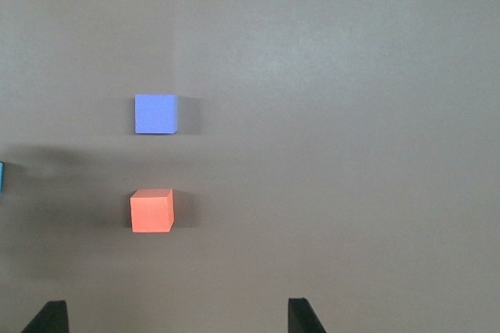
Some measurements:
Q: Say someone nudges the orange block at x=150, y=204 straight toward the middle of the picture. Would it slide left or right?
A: right
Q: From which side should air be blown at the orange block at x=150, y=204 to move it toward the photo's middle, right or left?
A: left
